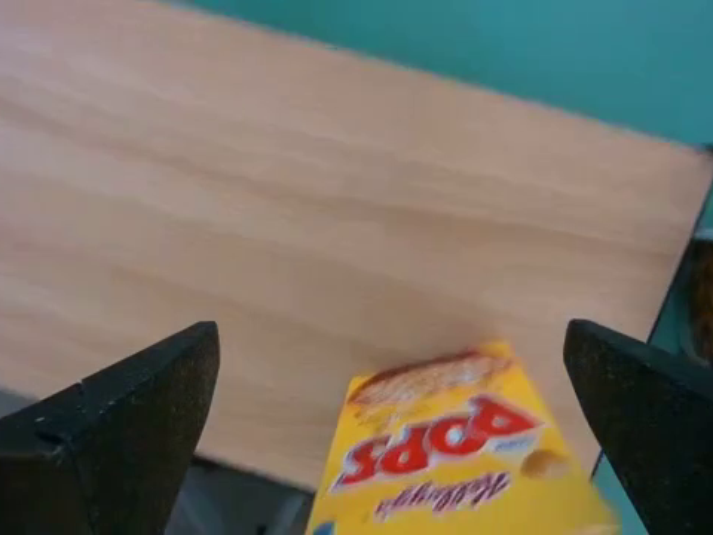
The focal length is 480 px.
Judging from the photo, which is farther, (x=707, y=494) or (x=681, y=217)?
(x=681, y=217)

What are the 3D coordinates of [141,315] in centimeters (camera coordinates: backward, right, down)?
(-22.9, -10.1, 2.3)

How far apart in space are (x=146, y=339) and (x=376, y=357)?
0.358 feet

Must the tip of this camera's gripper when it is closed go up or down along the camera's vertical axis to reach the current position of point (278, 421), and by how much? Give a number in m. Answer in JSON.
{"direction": "down", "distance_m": 0.055}

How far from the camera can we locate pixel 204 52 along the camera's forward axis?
0.677ft

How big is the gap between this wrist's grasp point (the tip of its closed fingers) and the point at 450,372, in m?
0.097

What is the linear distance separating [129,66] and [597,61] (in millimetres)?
220

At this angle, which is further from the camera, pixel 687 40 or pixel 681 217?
pixel 687 40

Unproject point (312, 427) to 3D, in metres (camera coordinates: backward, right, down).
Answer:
(-0.232, -0.021, 0.076)

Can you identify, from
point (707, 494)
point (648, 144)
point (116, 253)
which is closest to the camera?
point (707, 494)

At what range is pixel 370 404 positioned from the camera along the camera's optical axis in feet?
0.633

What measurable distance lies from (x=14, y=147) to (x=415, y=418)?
0.698 ft

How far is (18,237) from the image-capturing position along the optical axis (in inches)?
8.98

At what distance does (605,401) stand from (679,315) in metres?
0.185

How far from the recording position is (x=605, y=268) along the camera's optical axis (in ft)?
0.682

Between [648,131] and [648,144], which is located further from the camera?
[648,131]

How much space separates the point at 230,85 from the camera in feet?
0.681

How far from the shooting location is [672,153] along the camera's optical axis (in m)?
0.200

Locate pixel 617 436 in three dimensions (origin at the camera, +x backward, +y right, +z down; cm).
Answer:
(-9.6, 5.2, 3.4)

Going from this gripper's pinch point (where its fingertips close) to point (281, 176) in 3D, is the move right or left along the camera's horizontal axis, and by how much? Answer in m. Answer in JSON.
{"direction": "left", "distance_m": 0.044}

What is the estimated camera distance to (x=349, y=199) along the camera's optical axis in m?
0.211

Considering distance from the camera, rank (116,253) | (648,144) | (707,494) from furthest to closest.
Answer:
1. (116,253)
2. (648,144)
3. (707,494)

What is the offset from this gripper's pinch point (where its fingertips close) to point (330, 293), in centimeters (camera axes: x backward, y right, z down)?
(-11.0, -2.3, -0.7)

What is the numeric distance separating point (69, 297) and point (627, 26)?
299mm

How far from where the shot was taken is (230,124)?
0.689 feet

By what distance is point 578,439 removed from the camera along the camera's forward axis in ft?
0.725

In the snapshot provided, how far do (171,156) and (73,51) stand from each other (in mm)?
62
